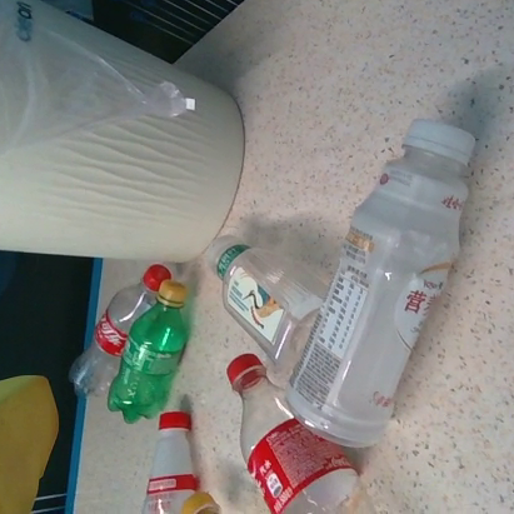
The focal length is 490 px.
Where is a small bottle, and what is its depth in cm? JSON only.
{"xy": [93, 370], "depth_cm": 63.1}
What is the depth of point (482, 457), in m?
0.275
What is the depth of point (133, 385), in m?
0.530
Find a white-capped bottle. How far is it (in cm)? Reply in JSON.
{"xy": [399, 254], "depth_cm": 27.4}
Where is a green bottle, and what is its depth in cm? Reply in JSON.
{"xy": [160, 333], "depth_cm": 52.5}
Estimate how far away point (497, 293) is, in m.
0.286
